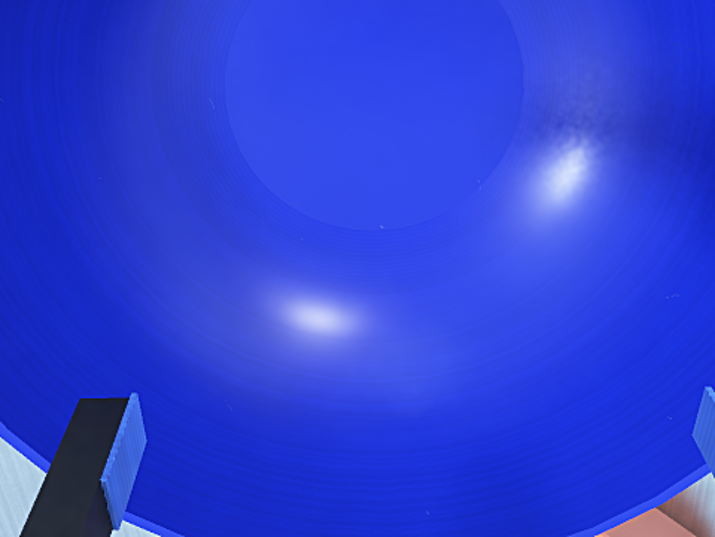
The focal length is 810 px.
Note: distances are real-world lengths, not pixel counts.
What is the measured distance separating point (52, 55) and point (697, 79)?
0.490 feet

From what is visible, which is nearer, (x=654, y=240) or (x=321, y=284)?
(x=654, y=240)

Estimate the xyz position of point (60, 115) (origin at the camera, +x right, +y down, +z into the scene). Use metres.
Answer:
(-0.071, -0.036, 0.192)

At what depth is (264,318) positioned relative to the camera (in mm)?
232

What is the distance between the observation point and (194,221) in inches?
8.82

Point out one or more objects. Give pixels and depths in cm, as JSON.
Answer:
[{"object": "bowl", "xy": [362, 243], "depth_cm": 23.6}]

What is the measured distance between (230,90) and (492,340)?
3.94 inches

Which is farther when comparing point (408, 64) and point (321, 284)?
point (321, 284)

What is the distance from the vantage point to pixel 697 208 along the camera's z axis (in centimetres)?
19.8

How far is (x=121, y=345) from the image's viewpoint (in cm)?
20.8

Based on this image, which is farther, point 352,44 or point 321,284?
point 321,284

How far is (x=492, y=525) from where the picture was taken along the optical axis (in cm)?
20.3

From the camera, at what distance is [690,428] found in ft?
0.621

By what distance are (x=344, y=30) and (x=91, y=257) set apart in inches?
3.41

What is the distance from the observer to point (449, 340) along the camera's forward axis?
0.233m

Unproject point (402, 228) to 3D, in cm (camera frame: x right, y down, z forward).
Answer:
(1.3, -1.1, 23.5)

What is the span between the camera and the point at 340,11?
0.671ft
